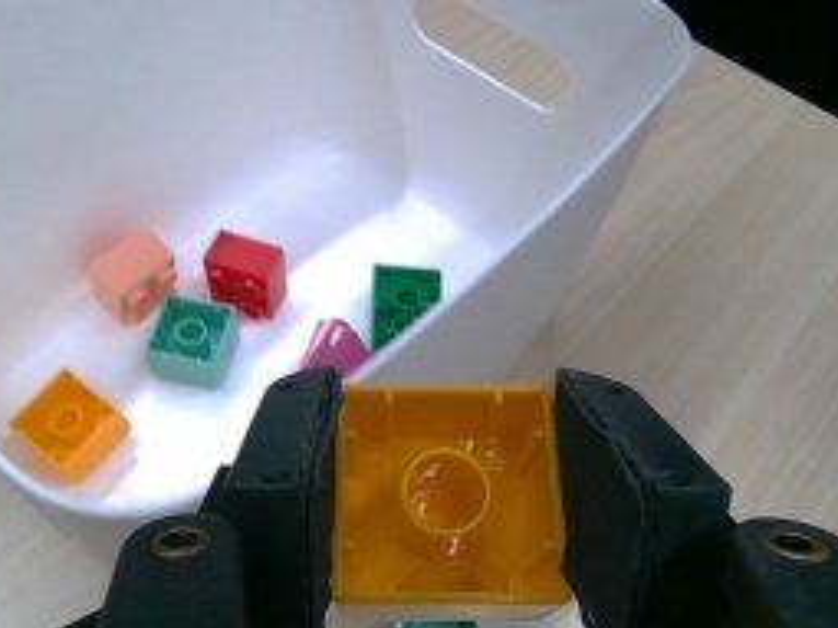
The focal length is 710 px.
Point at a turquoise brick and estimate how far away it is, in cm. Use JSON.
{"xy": [192, 346], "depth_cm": 30.4}
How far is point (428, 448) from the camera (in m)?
0.10
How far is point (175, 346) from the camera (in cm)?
31.0
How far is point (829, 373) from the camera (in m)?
0.36
